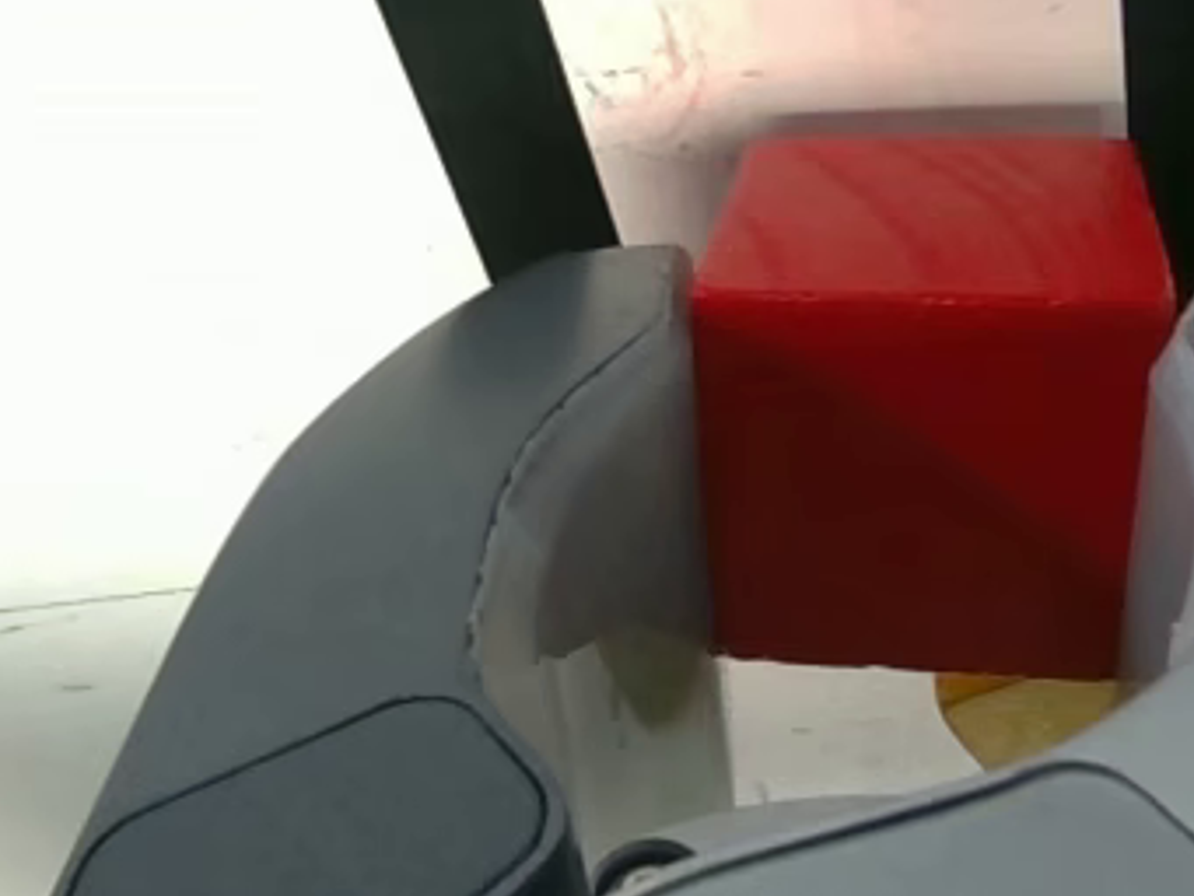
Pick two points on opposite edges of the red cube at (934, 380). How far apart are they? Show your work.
True size ~ 5.3 cm
Endpoints: (934, 138), (934, 666)
Apparent size = 666 - 138 = 528 px
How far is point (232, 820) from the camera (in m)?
0.071
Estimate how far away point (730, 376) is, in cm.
11.7
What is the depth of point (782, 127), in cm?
15.7
